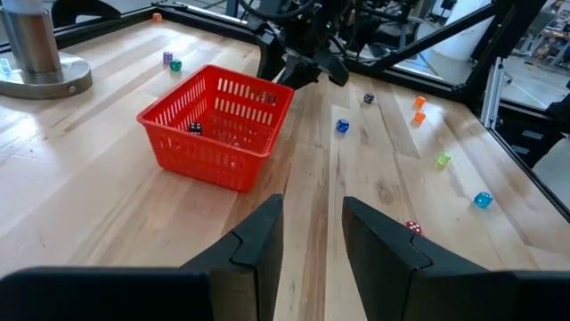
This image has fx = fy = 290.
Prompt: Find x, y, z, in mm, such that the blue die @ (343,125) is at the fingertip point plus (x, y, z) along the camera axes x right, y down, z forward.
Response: (70, -73, 305)

